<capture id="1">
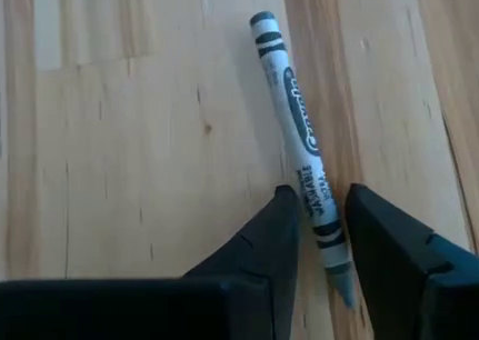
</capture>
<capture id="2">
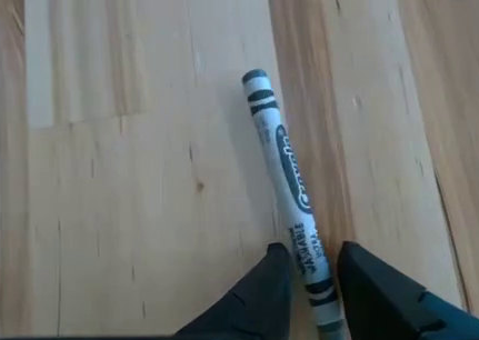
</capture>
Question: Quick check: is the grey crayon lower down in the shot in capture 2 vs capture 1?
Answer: Yes

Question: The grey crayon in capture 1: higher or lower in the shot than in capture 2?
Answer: Higher

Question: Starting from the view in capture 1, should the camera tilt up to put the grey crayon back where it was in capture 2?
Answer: Yes

